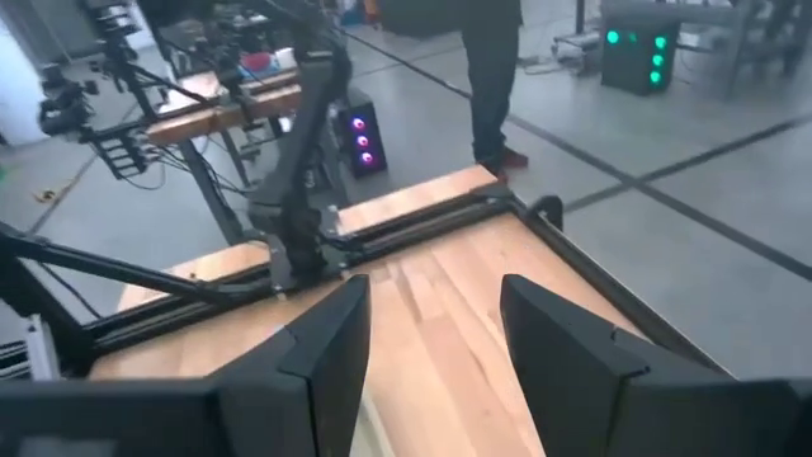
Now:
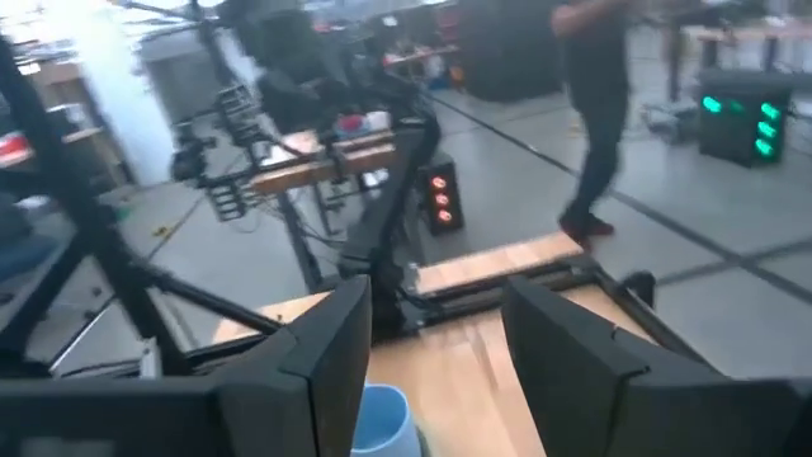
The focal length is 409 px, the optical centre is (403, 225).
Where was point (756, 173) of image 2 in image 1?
[648, 101]
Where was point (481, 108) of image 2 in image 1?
[397, 44]
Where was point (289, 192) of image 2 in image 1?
[195, 141]
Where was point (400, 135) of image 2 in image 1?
[306, 70]
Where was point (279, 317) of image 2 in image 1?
[192, 276]
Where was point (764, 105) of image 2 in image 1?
[658, 38]
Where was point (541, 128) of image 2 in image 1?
[457, 63]
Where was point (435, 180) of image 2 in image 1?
[355, 122]
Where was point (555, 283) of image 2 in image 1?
[471, 214]
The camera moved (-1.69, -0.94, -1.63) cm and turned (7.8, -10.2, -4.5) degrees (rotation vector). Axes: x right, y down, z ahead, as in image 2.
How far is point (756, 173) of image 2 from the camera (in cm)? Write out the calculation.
Same point in image 1: (648, 101)
Lens distortion: small
With the camera's turn undone = (648, 101) rotated by (-7.8, 10.2, 4.5) degrees = (758, 172)
Shift in x = 758 - 756 = 2 px, too small to triangulate
Estimated depth ≈ 275.0 cm
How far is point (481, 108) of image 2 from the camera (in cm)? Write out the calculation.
Same point in image 1: (397, 44)
Lens distortion: small
With the camera's turn undone = (397, 44) rotated by (-7.8, 10.2, 4.5) degrees = (481, 108)
Shift in x = 481 - 481 = 0 px, too small to triangulate
Estimated depth ≈ 546.7 cm
